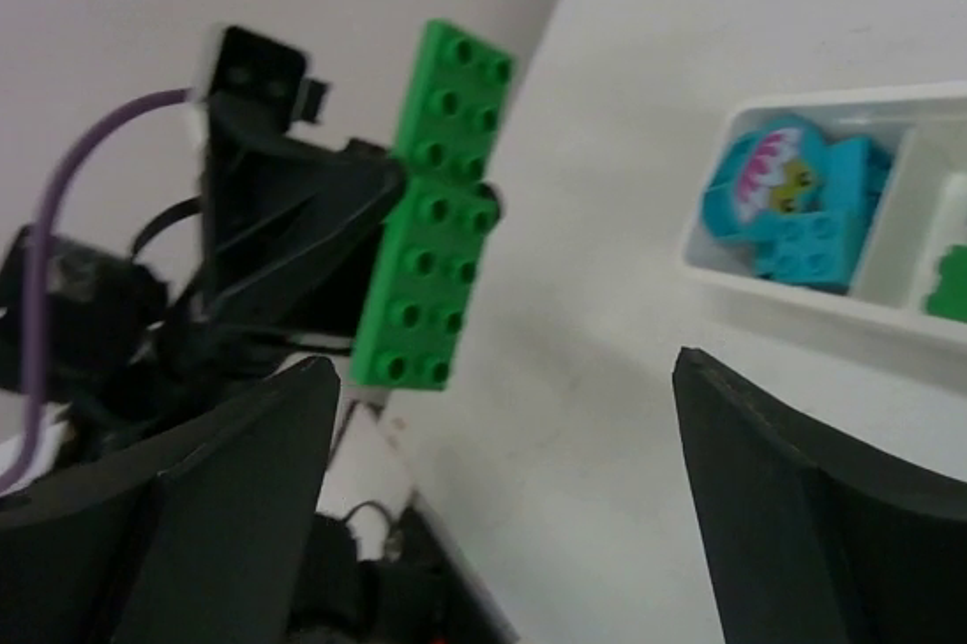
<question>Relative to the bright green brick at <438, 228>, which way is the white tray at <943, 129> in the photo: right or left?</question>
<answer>Right</answer>
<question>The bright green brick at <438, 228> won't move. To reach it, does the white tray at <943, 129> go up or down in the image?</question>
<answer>Down</answer>
